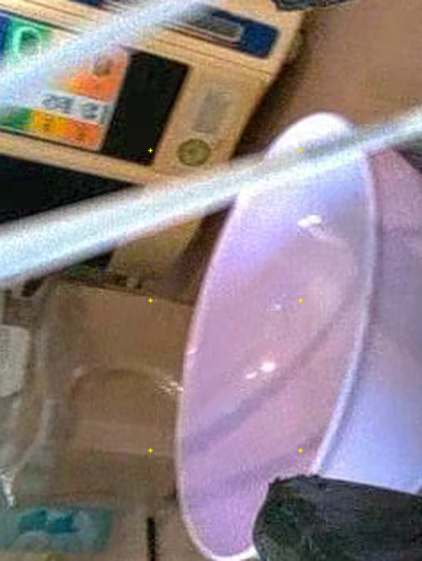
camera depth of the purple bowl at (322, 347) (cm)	27.4
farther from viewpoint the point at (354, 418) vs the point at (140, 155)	point at (140, 155)
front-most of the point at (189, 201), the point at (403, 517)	point at (403, 517)
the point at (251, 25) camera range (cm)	36.2
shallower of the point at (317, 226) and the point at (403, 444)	point at (403, 444)
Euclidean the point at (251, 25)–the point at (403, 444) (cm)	24.9
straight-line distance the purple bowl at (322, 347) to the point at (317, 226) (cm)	4.7
